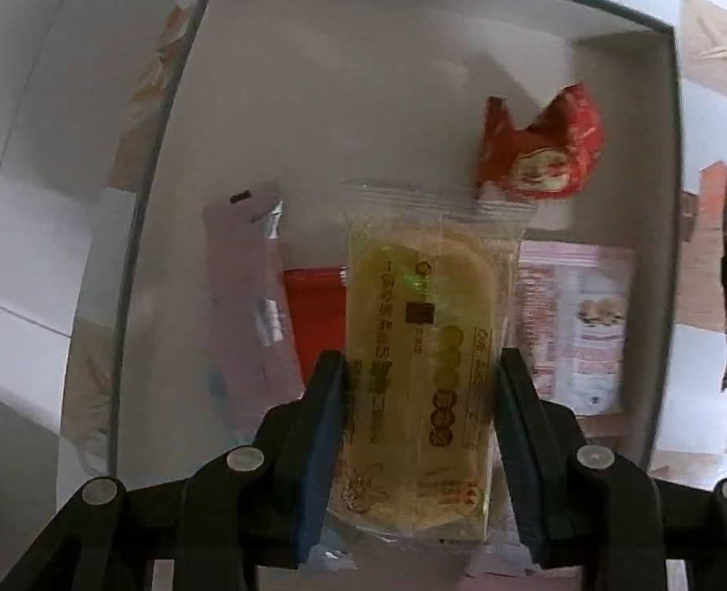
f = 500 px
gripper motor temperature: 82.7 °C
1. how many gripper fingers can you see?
there are two gripper fingers.
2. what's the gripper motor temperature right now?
82.7 °C
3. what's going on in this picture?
a black two-fingered gripper is positioned around a clear-wrapped yellowish snack packet in a pale box that holds several other small packets.
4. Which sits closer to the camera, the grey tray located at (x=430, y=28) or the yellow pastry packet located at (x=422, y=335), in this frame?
The yellow pastry packet is nearer the lens.
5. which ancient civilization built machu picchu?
the inca built machu picchu in the 15th century.
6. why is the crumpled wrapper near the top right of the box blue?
it's actually red, not blue.
